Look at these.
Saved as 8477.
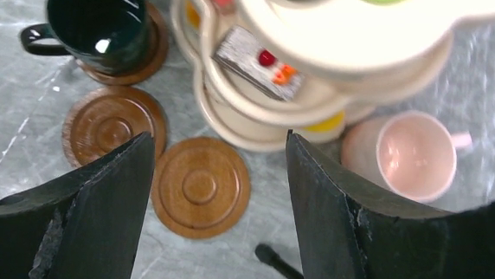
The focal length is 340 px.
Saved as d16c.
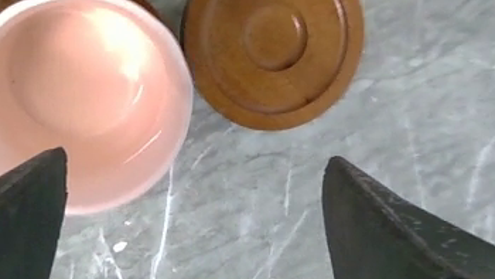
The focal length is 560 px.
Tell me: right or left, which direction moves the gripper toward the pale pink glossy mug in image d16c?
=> Left.
